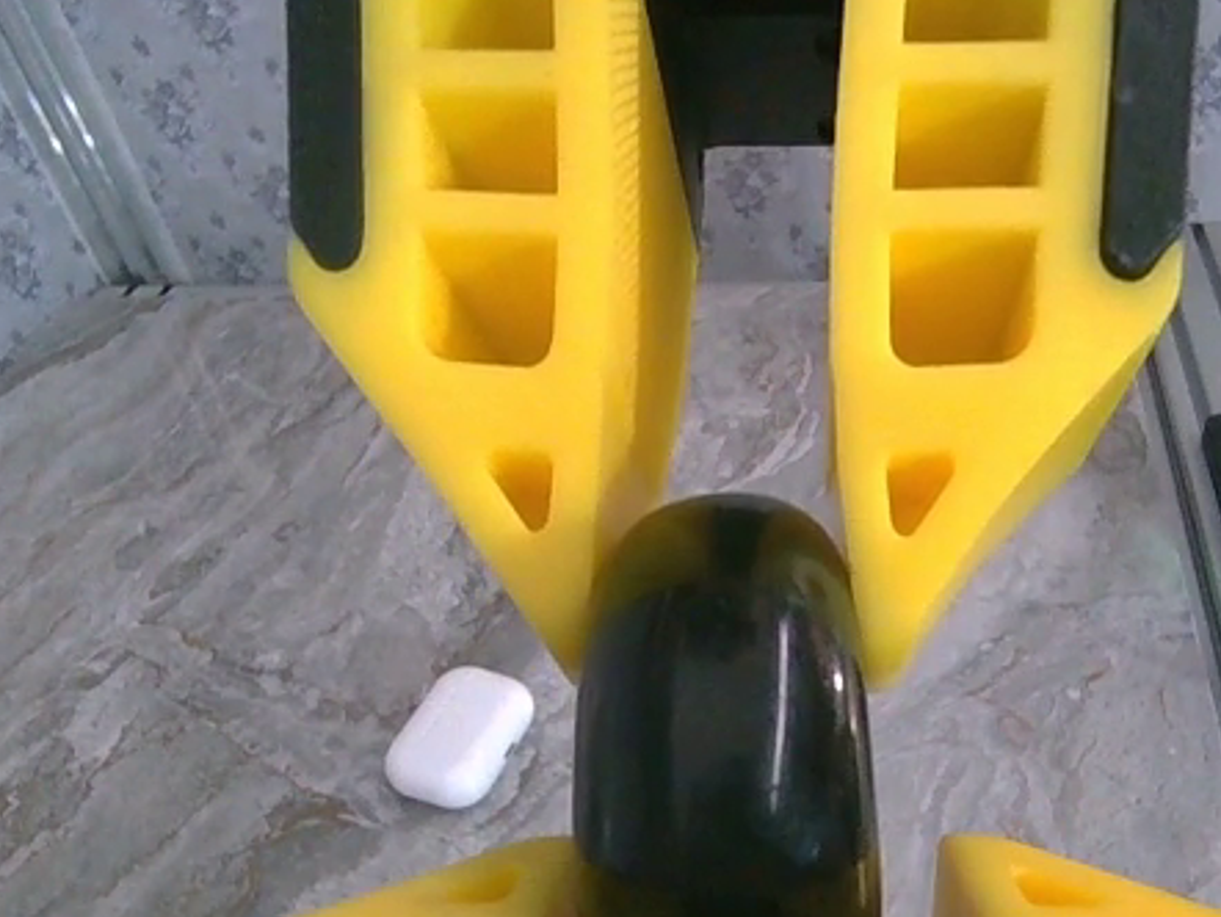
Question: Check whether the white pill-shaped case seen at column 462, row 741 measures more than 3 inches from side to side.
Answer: No.

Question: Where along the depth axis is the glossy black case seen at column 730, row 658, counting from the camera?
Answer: 2.7 inches from the camera.

